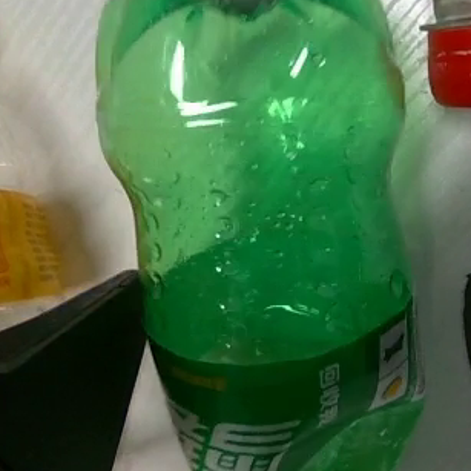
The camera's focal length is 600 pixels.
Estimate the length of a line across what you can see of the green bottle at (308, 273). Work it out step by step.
Physical size ≈ 5.3 cm
Opposite edges: (146, 285), (407, 267)
Apparent size = √((407 - 146)² + (285 - 267)²) = 262 px
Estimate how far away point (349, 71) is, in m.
0.11
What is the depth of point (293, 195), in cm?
11.2
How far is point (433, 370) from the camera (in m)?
0.16
